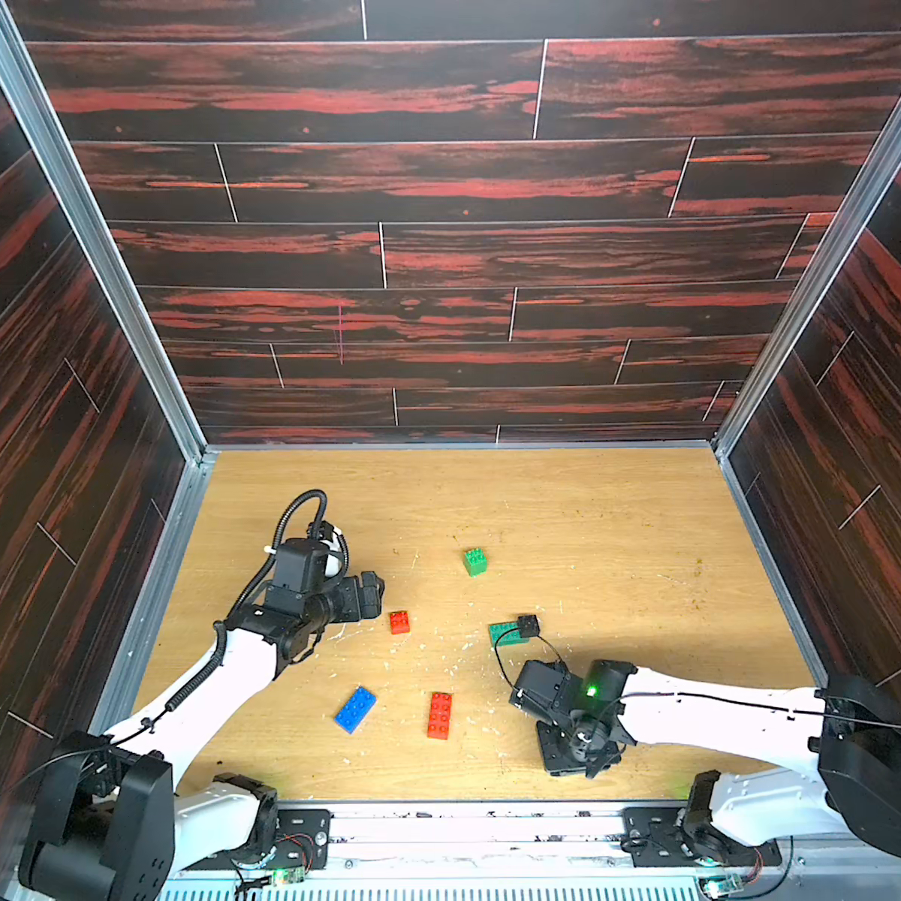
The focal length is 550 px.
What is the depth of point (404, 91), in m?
0.732
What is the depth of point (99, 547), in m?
0.912
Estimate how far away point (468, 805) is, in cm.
78.9
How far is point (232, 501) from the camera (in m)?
1.168
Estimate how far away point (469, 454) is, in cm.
121.7
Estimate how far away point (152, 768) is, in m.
0.422
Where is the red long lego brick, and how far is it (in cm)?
(439, 707), 85.6 cm
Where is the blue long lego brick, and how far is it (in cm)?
(358, 706), 84.8 cm
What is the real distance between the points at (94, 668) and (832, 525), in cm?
124.7
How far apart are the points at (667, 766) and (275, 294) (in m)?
0.987
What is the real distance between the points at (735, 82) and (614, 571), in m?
0.750
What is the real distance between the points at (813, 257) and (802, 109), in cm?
24.7
